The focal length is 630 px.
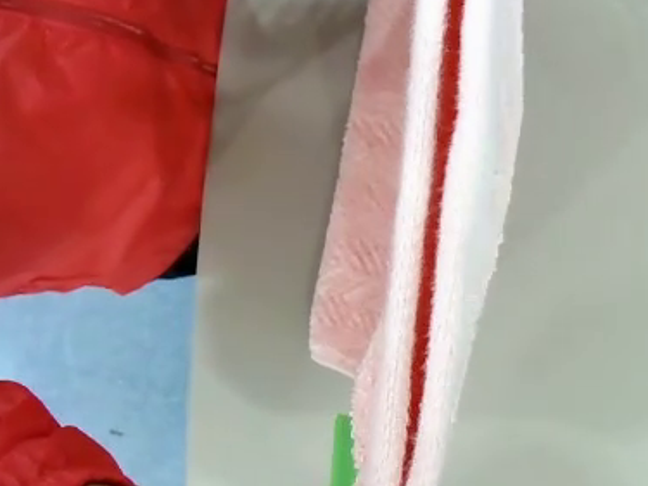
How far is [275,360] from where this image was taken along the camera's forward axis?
558 mm

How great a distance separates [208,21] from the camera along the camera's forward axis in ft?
1.80

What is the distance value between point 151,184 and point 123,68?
111 millimetres

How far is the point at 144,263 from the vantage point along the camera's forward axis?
0.57m

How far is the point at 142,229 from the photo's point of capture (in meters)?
0.53

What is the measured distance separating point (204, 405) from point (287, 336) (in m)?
0.11

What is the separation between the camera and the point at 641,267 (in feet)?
1.53

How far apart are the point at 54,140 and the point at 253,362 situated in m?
0.27

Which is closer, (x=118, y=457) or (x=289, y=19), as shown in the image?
(x=289, y=19)

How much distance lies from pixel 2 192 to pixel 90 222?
0.344 feet

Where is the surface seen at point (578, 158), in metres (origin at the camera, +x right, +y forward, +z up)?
(0.206, 0.480, 0.071)

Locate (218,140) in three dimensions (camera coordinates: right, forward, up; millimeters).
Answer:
(-98, 568, 94)

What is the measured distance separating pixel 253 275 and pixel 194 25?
0.752 ft

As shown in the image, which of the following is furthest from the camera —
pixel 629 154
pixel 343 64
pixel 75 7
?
pixel 343 64

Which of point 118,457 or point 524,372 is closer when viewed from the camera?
point 524,372

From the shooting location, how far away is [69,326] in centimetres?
168.5

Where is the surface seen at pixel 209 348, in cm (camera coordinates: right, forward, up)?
(-10.8, 57.5, -9.7)

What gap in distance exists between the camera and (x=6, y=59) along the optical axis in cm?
33.2

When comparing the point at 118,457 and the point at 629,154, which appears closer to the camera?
the point at 629,154

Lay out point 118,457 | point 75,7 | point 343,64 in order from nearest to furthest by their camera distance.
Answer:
point 75,7
point 343,64
point 118,457

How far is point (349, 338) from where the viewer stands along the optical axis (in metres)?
0.52

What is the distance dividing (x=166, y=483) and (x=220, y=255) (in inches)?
50.04

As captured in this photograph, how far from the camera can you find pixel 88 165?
0.44 metres
